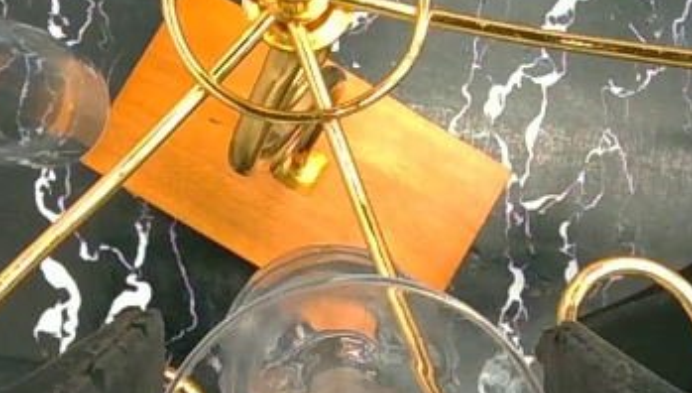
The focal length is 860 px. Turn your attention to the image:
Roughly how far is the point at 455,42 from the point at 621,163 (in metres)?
0.123

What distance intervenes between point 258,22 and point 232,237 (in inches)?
11.79

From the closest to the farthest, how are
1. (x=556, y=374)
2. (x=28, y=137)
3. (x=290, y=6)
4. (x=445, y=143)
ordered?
1. (x=556, y=374)
2. (x=290, y=6)
3. (x=28, y=137)
4. (x=445, y=143)

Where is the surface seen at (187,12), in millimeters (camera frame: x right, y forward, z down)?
(-88, 484, -102)

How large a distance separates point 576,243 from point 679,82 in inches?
4.59

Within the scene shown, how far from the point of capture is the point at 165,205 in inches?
18.69

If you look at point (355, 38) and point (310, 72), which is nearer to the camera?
point (310, 72)

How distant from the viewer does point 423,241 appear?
0.480m

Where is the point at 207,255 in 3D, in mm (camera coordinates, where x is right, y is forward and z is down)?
(-79, 495, 34)

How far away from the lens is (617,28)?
0.516m

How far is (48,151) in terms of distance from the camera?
1.139 feet

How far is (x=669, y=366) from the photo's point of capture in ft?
1.117

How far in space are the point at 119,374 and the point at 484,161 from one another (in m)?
0.390

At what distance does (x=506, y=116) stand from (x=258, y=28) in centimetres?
34.3

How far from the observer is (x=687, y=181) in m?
0.512

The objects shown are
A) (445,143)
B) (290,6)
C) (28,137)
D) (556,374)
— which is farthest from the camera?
(445,143)

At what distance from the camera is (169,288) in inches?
19.38

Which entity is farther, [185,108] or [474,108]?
[474,108]

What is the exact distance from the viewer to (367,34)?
508 mm

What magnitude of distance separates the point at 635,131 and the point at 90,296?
334 millimetres

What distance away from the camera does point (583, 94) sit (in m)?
0.512

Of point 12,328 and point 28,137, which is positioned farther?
point 12,328

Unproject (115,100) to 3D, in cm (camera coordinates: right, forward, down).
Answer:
(-12.6, 47.8, -5.3)
